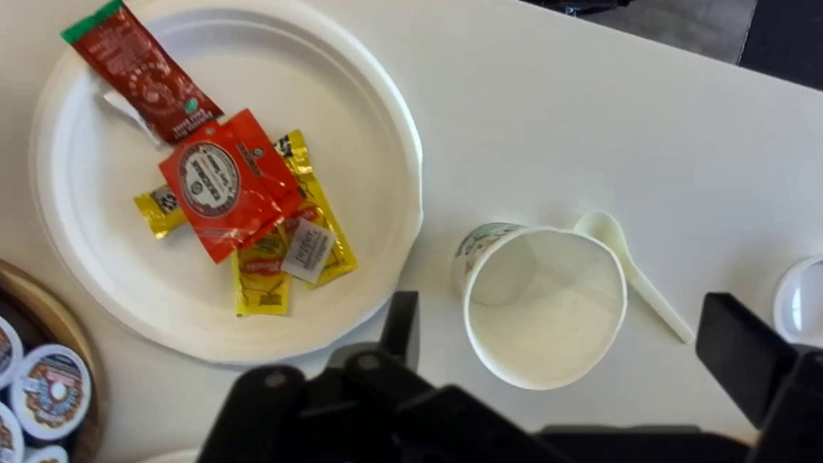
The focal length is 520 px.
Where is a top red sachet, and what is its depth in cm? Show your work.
Location: (109, 38)
Endpoints: (120, 92), (164, 52)
Apparent size = √((164 − 120)² + (92 − 52)²) = 59 px
Real size ≈ 3.5 cm
Depth = focal length × real size ÷ apparent size = 520 × 3.5 ÷ 59 = 30.8 cm
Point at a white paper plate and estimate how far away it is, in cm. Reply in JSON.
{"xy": [270, 57], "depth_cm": 32.1}
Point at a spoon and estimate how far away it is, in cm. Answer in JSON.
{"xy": [596, 224], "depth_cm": 38.2}
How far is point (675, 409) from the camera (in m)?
0.429
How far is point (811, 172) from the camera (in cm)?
40.8
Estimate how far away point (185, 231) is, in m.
0.333
